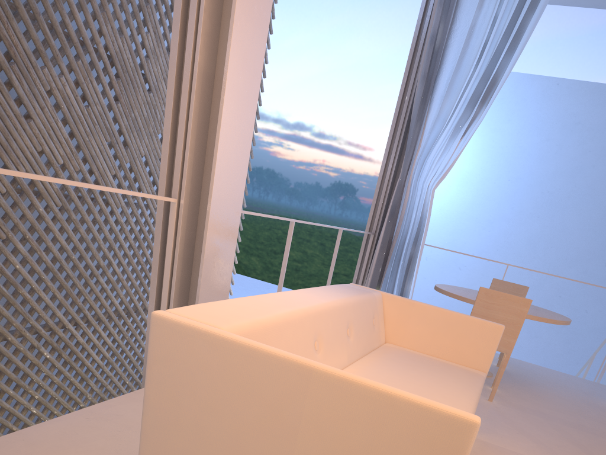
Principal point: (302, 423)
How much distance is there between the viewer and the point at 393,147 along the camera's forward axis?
8.73ft

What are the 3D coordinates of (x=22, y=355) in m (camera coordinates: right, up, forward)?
(-2.51, 0.61, 4.36)

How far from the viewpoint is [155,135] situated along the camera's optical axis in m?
3.32

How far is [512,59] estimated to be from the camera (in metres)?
2.39

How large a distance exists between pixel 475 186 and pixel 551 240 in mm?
1502

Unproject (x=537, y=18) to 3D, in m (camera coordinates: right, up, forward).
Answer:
(1.11, 1.91, 2.30)

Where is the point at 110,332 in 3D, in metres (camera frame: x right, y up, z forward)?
(-1.40, 0.66, 3.53)

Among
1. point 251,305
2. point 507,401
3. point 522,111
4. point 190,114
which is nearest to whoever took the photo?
point 251,305

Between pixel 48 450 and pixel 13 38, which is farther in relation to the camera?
pixel 13 38

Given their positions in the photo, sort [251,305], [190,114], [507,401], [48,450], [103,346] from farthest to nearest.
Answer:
[103,346] > [507,401] > [190,114] > [48,450] > [251,305]

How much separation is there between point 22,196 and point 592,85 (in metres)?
8.09

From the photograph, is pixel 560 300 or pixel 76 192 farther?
pixel 560 300

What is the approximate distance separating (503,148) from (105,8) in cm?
691

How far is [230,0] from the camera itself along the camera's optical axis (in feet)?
3.59

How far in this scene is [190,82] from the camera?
1.12 meters

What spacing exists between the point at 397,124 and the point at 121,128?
1.69m

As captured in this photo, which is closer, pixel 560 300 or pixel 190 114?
pixel 190 114

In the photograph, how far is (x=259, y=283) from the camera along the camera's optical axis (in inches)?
482

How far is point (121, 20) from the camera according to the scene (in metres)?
2.74

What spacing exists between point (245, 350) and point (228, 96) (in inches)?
30.4

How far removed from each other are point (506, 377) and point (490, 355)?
1.02 metres

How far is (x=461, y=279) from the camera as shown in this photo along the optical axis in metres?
8.47

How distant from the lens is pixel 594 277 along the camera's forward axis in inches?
303
